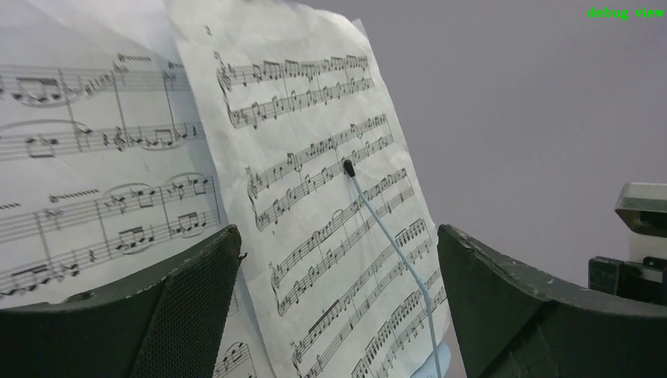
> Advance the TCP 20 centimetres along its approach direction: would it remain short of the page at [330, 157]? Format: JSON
{"answer": false}
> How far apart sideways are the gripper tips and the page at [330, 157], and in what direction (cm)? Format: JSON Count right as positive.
{"right_cm": -0.6}
